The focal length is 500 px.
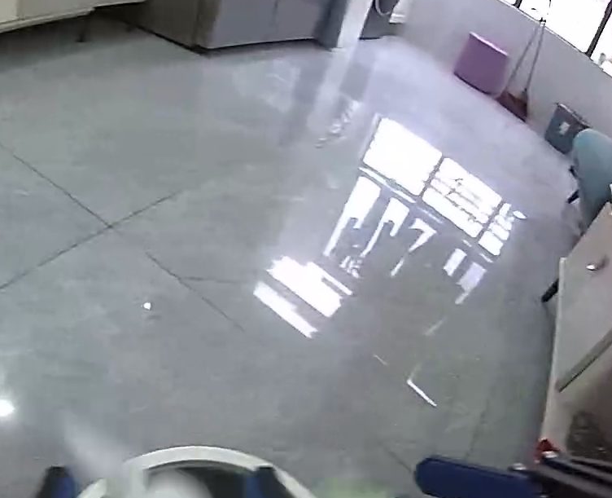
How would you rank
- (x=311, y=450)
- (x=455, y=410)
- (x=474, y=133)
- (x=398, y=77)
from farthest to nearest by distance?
(x=398, y=77) > (x=474, y=133) > (x=455, y=410) > (x=311, y=450)

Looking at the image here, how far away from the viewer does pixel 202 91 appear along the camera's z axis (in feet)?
5.140

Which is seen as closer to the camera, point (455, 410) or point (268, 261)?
point (455, 410)

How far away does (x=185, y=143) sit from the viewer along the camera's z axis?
1.270m

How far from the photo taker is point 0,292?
2.344ft

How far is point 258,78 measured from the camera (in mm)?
1830

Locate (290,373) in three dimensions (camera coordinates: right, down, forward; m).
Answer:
(-0.024, 0.209, 0.830)

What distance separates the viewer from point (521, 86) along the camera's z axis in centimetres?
332.4

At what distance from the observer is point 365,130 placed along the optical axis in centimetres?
180.3

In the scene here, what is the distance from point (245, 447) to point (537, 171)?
238.7 centimetres

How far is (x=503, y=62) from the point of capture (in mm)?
3213

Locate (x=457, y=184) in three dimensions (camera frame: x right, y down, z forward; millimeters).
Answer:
(567, -249, 1787)

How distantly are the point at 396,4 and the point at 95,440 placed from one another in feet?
11.126

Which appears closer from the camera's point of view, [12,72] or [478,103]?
[12,72]

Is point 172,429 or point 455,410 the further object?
point 455,410

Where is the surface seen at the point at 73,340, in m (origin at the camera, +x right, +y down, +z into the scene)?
(-0.359, 0.137, 0.707)

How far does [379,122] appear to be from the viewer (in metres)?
1.928

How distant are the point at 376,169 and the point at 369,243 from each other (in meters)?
0.423

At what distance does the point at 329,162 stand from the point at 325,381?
791 mm

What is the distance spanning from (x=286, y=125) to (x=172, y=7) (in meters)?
0.706

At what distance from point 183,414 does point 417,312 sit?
0.606m

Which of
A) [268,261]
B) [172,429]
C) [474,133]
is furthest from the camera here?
[474,133]

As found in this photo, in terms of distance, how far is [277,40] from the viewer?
7.108 feet
